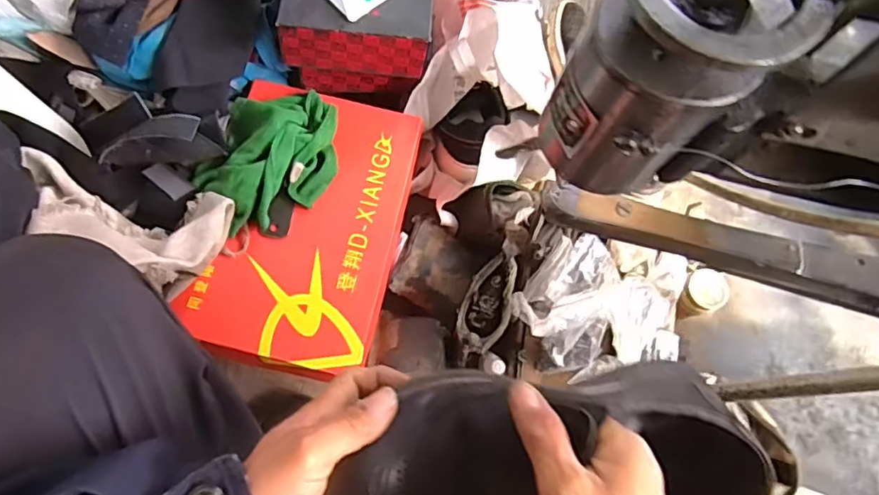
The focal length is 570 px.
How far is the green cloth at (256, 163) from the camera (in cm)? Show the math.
Opposite edges: (264, 100), (264, 233)
Physical size ≈ 14.9 cm
Size in the image = 233 - 100 = 133 px
Distance = focal length × physical size / size in the image = 570 × 14.9 / 133 = 63.9 cm
